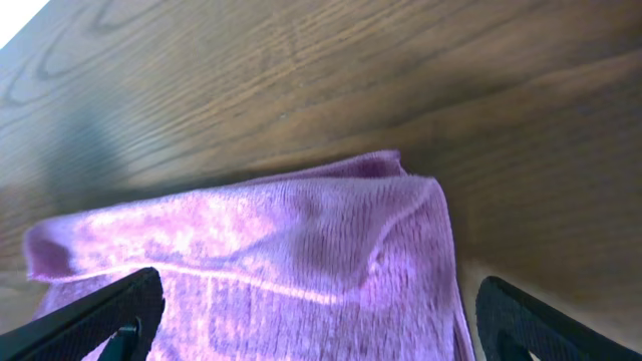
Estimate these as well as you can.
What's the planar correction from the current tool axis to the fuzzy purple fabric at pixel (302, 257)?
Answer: Left: 0.007 m, down: 0.023 m
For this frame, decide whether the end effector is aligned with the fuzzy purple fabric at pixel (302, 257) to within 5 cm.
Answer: Yes
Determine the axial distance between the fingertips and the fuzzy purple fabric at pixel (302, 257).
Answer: Roughly 0.048 m
